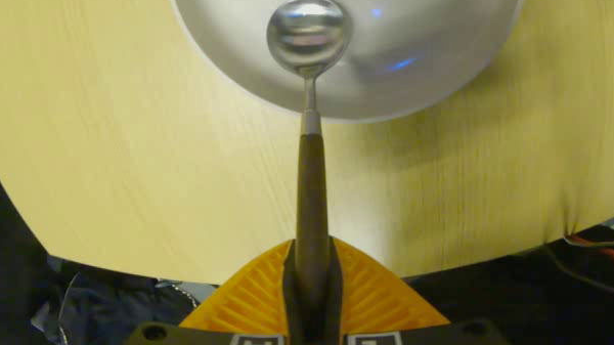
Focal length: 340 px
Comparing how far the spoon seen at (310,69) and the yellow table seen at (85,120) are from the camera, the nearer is the spoon.
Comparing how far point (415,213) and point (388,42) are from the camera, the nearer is point (388,42).
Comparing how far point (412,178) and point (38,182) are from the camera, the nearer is point (412,178).
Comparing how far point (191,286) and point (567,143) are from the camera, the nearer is point (567,143).
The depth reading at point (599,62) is 6.3 inches.
